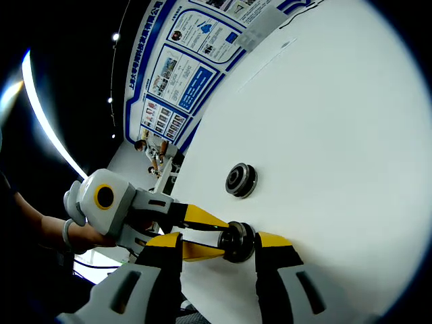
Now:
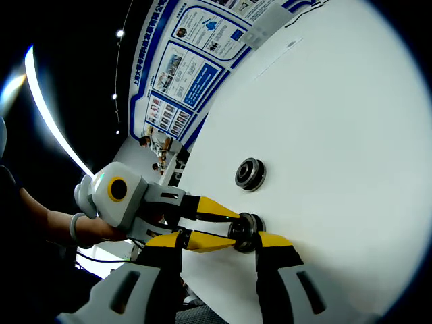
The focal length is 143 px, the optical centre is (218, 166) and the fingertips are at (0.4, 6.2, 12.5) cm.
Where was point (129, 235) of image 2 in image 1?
[118, 242]
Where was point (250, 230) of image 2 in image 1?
[240, 239]
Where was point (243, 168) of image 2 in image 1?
[233, 174]
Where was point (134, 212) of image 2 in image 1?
[122, 220]
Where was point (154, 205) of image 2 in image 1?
[143, 212]
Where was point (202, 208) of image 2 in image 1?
[189, 216]
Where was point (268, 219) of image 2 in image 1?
[259, 227]
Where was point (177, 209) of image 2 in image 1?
[164, 217]
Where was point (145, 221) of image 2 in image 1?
[133, 228]
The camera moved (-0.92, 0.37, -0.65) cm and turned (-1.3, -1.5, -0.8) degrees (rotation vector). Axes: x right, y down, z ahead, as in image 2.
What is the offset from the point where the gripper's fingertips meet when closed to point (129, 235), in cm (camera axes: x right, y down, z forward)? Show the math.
Same point in image 1: (118, 242)
Lens distortion: too large to triangulate
Depth ≈ 13.7 cm
Right of the camera ≈ -11.1 cm
Down from the camera ≈ 8.5 cm
Offset = (right, down, depth) - fingertips = (-11.1, 8.5, 13.7) - (0.4, 6.2, 12.5) = (-11.5, 2.3, 1.2) cm
Between the fingers? no
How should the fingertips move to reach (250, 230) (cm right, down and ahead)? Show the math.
Same point in image 1: (240, 239)
Lens distortion: small
Without the rotation = (240, 239) rotated by (1.3, 1.5, 0.8) degrees = (243, 236)
Parallax in x = 243 - 250 = -7 px, too small to triangulate
Depth ≈ 12.4 cm
Right of the camera ≈ 3.0 cm
Down from the camera ≈ 6.0 cm
Offset = (right, down, depth) - fingertips = (3.0, 6.0, 12.4) - (0.4, 6.2, 12.5) = (2.6, -0.2, -0.1) cm
Between the fingers? maybe
